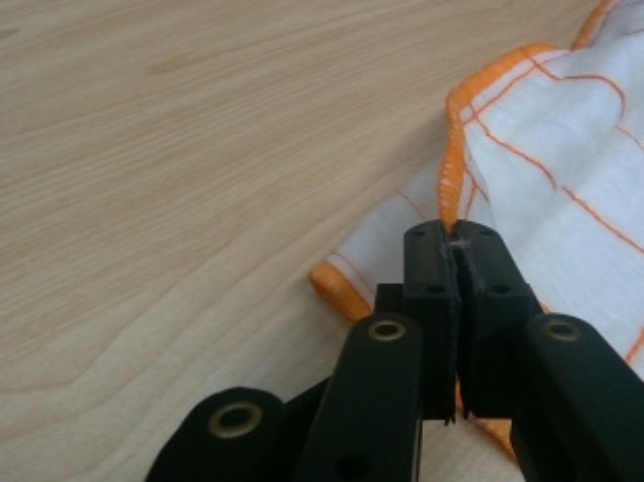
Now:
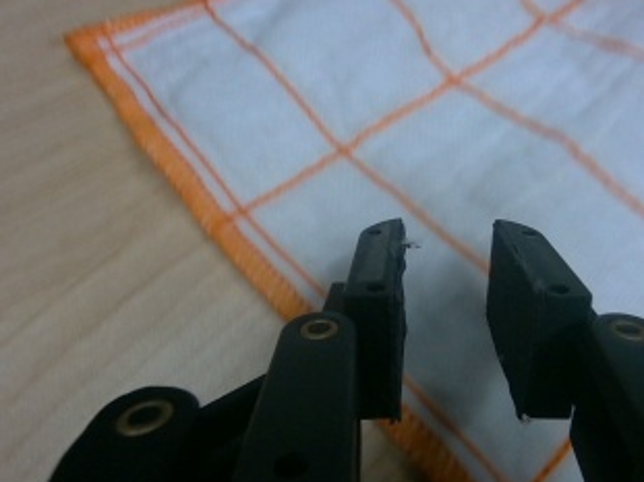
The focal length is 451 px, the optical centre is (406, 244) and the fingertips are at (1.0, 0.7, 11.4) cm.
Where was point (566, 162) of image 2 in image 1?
[567, 204]
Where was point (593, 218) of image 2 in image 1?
[592, 246]
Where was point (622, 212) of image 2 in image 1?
[611, 241]
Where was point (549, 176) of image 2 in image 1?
[555, 215]
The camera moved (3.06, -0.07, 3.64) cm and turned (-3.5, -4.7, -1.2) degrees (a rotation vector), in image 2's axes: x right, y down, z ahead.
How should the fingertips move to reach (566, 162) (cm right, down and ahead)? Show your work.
Match in image 1: (567, 204)
Lens distortion: small
Corrected for the turn = (567, 204) rotated by (3.5, 4.7, 1.2) degrees = (613, 178)
Parallax in x = 613 − 566 = 47 px
Pixels from centre = 613 − 406 = 207 px
Depth = (focal length × move right − pixels from centre × move ahead) / parallax = (451 × 3.06 − 207 × 3.64) / 47 = (1380.06 − 753.48) / 47 = 626.58 / 47 = 13.3 cm
Right of the camera = (x − centre x) × depth / focal length = (566 − 406) × 13.3 / 451 = 4.7 cm
Down from the camera = (y − centre y) × depth / focal length = (162 − 244) × 13.3 / 451 = -2.4 cm
Offset = (right, down, depth) − fingertips = (4.7, -2.4, 13.3) − (1.0, 0.7, 11.4) = (3.7, -3.1, 1.9) cm
Between the fingers? no
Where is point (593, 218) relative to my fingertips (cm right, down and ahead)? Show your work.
Match in image 1: (592, 246)
Lens distortion: small
Corrected for the turn = (592, 246) rotated by (3.5, 4.7, 1.2) degrees = (637, 222)
Parallax in x = 637 − 593 = 44 px
Pixels from centre = 637 − 406 = 231 px
Depth = (focal length × move right − pixels from centre × move ahead) / parallax = (451 × 3.06 − 231 × 3.64) / 44 = (1380.06 − 840.84) / 44 = 539.22 / 44 = 12.3 cm
Right of the camera = (x − centre x) × depth / focal length = (593 − 406) × 12.3 / 451 = 5.1 cm
Down from the camera = (y − centre y) × depth / focal length = (218 − 244) × 12.3 / 451 = -0.7 cm
Offset = (right, down, depth) − fingertips = (5.1, -0.7, 12.3) − (1.0, 0.7, 11.4) = (4.1, -1.4, 0.9) cm
Between the fingers? maybe
